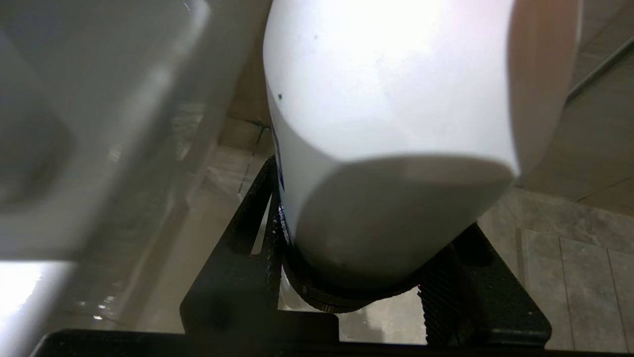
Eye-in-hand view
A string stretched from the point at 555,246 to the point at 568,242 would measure 3 centimetres.
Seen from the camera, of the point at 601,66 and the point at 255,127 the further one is the point at 255,127.
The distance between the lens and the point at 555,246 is 54 centimetres.
